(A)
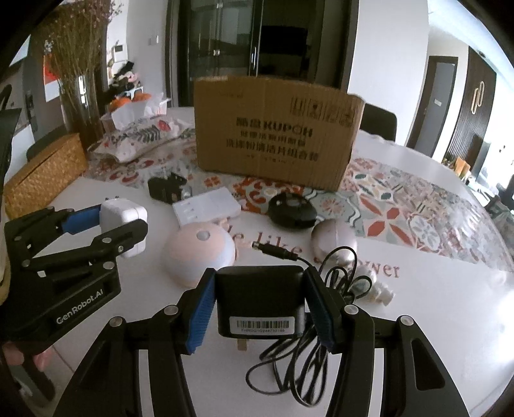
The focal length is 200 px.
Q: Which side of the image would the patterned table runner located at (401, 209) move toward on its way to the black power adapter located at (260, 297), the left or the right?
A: left
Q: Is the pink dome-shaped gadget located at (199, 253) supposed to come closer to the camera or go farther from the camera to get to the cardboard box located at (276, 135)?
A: farther
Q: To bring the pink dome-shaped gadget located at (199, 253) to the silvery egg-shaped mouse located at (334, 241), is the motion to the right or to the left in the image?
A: right
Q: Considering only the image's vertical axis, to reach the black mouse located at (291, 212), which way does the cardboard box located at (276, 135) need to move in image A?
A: down
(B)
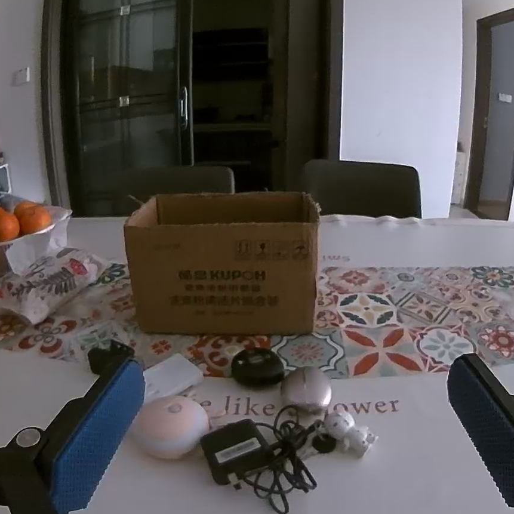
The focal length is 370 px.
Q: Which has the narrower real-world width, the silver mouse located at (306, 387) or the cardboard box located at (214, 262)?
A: silver mouse
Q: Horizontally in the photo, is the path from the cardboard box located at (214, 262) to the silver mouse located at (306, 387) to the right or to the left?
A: right
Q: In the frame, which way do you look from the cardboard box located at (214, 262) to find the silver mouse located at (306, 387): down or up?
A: down
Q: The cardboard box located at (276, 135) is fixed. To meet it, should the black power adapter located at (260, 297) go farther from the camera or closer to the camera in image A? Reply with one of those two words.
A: farther
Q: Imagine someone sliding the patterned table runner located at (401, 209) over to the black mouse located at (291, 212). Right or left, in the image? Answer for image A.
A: left
